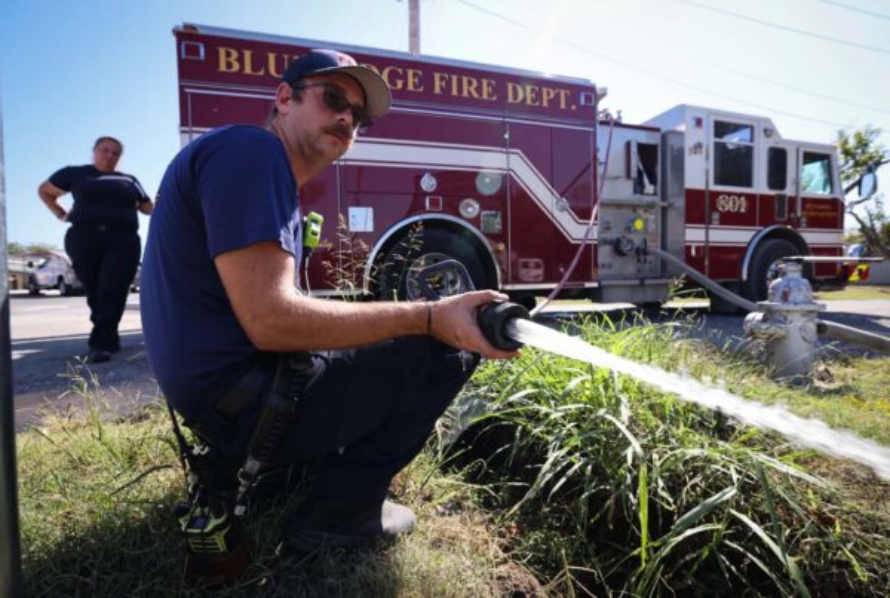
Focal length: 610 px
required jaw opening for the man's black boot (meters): 0.1
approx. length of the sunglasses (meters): 0.2
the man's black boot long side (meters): 0.3
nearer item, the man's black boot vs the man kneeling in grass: man kneeling in grass
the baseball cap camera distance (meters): 1.4
